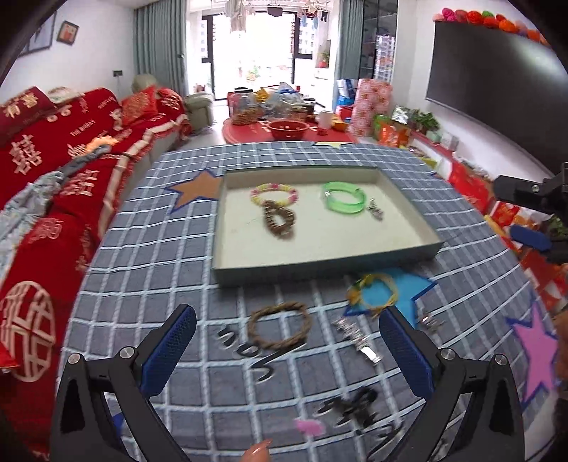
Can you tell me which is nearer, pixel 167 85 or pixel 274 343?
pixel 274 343

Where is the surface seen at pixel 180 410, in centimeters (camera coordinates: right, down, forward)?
(-9.1, 14.3, 13.1)

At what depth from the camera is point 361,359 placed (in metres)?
0.173

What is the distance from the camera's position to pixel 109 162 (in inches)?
31.15

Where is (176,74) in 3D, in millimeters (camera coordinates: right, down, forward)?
(-1593, -2441, 2155)

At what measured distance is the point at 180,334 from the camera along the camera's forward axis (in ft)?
0.283

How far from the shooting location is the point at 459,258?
265 millimetres

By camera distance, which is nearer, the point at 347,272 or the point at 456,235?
the point at 347,272

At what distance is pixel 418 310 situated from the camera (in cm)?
20.7

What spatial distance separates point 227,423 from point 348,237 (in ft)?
0.830

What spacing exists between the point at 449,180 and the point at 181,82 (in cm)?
352.5

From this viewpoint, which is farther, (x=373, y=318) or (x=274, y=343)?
(x=373, y=318)

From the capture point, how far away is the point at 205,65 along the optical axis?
3.134 metres

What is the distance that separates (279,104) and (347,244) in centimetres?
124.5

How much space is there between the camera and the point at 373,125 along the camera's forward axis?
2.287m

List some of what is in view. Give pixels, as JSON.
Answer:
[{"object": "green bangle", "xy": [344, 201]}, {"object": "brown twisted ring", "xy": [280, 329]}, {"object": "pink-and-yellow bead bracelet", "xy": [273, 194]}, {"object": "brown bead bracelet", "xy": [279, 220]}, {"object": "silver chain", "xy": [355, 338]}, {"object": "red sofa cover", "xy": [93, 184]}]

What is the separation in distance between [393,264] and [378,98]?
2.710 metres

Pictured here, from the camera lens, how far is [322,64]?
3.279 meters
